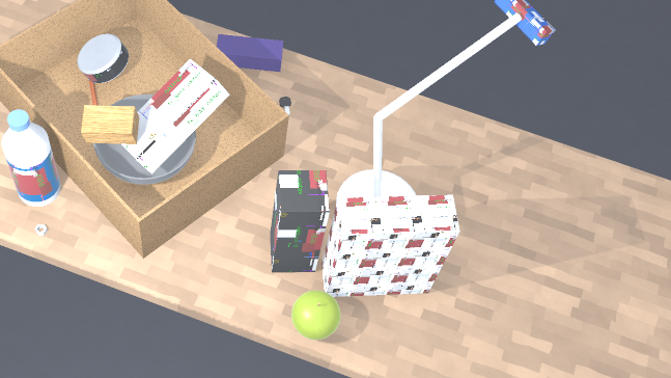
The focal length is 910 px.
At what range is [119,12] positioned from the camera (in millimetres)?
1622

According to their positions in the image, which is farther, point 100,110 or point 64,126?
point 64,126

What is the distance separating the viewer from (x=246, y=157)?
1.45 meters

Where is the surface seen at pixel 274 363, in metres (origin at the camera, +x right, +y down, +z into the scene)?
(-0.153, 0.437, 2.278)

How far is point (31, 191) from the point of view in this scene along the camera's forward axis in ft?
4.62

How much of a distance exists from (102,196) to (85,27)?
0.35 m

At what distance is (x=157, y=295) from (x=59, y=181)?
0.26 metres

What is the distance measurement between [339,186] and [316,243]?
0.20m

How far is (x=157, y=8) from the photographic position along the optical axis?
5.195ft

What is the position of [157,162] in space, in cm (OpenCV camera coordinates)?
(-28.2, -4.2, 143.5)

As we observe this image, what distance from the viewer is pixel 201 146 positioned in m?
1.54

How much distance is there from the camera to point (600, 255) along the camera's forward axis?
60.40 inches

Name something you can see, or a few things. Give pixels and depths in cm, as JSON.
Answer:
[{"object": "can", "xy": [103, 58], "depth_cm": 153.7}, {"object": "box", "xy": [299, 220], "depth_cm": 130.1}, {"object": "bottle", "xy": [30, 160], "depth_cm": 133.7}, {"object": "block", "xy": [110, 125], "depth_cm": 139.6}]

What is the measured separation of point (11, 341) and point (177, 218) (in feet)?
3.38

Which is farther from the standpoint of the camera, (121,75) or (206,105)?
(121,75)

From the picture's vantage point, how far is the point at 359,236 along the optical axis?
4.142 ft

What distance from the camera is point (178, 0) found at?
9.328 ft
